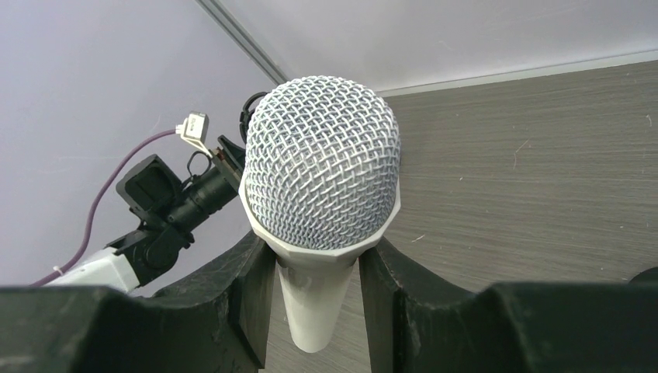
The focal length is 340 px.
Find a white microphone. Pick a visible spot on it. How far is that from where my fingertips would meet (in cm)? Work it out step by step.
Where the fingertips would meet: at (318, 231), depth ≈ 14.9 cm
White microphone: at (318, 186), depth ≈ 8.5 cm
Forward = object depth - fingertip depth = 8.5 - 14.9 = -6.4 cm
Right of the fingertips ≈ 0.1 cm
Down from the fingertips ≈ -1.9 cm
Total distance = √(forward² + right² + down²) = √((-6.4)² + 0.1² + (-1.9)²) = 6.7 cm
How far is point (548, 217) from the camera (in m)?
0.452
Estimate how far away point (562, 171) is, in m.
0.471
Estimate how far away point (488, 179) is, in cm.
53.0
